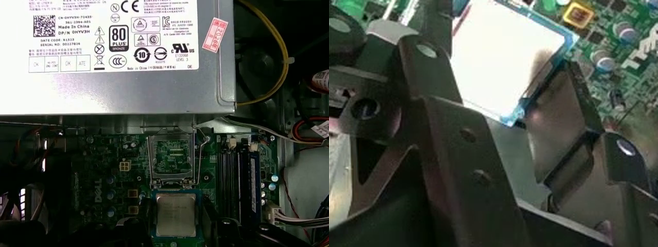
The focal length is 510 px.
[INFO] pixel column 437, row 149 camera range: 0.08 m
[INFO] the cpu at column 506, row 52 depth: 0.15 m
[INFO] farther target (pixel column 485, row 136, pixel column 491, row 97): Pixel column 491, row 97
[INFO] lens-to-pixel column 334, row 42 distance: 0.10 m
